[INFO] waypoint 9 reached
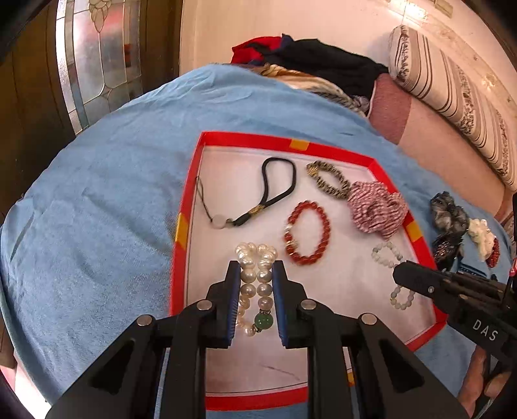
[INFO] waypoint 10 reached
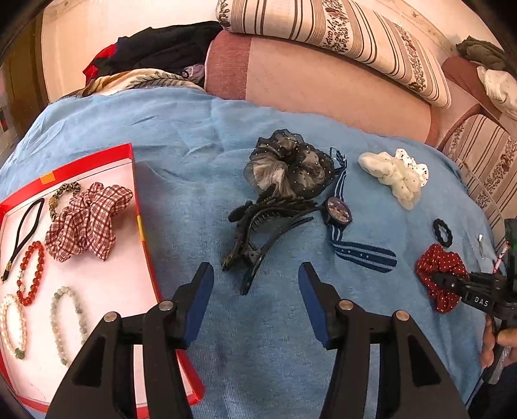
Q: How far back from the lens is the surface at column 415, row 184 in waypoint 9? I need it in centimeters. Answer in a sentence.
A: It's 31.3 cm away.
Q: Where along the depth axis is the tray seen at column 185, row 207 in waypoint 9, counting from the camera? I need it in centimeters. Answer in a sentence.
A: I'd estimate 15.6 cm.
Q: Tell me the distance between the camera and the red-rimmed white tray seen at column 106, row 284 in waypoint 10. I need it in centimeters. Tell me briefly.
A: Depth: 11.9 cm.
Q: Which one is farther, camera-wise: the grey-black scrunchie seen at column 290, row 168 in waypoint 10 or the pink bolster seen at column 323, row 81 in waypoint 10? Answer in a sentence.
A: The pink bolster is further away.
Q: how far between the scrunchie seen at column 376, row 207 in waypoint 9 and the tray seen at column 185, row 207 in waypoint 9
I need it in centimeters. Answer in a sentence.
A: It comes to 18.7 cm.
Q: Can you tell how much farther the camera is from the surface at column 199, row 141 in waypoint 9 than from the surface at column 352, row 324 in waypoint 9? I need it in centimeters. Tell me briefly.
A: 13.8 cm, approximately.
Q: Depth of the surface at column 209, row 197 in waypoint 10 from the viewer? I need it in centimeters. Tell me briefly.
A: Roughly 19.3 cm from the viewpoint.
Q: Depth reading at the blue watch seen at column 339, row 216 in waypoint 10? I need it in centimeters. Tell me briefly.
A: Approximately 21.0 cm.
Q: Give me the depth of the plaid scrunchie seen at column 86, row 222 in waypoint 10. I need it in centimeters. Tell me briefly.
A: Roughly 12.1 cm from the viewpoint.
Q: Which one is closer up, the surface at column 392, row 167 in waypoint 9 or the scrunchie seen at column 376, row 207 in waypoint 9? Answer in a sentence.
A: That's the scrunchie seen at column 376, row 207 in waypoint 9.
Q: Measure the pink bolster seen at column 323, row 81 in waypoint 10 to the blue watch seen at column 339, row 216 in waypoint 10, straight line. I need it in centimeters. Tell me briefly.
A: Somewhere around 37.7 cm.
